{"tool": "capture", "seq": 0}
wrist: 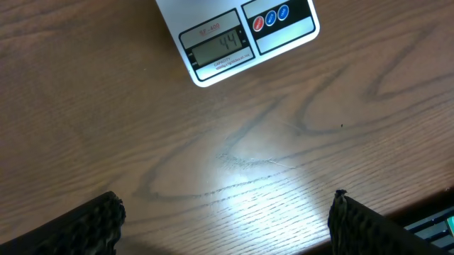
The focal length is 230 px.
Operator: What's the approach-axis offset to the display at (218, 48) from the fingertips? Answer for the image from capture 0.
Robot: 19.1 cm
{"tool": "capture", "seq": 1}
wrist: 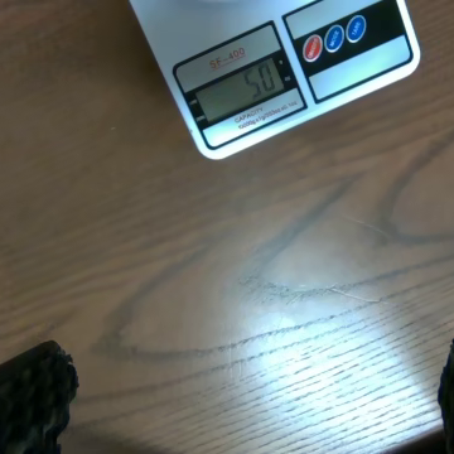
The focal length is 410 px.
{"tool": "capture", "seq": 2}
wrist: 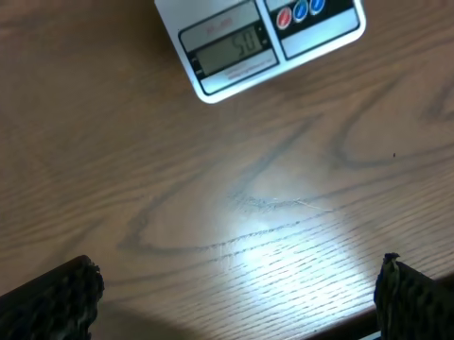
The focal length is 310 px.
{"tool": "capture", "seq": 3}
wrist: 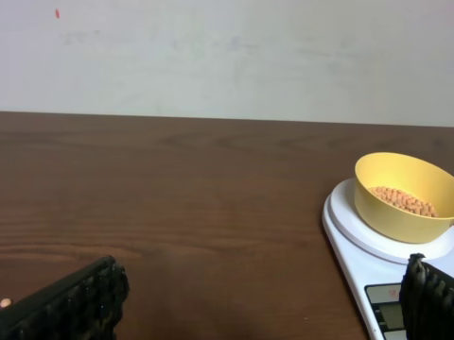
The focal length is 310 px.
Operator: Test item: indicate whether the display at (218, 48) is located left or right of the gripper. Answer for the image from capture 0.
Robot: left
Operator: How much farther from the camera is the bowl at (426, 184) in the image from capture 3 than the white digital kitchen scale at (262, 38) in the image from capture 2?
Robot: 11.7 cm
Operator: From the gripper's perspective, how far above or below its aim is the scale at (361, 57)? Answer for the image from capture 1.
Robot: 5.6 cm up
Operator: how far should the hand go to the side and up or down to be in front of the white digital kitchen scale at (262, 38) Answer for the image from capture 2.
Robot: 1.7 cm to the right; 5.9 cm up
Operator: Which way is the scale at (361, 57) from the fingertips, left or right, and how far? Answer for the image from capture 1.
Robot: 6.2 cm to the right
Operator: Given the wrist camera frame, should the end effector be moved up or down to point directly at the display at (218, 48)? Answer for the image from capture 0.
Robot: up
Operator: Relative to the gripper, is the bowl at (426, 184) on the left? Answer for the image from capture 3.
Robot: no
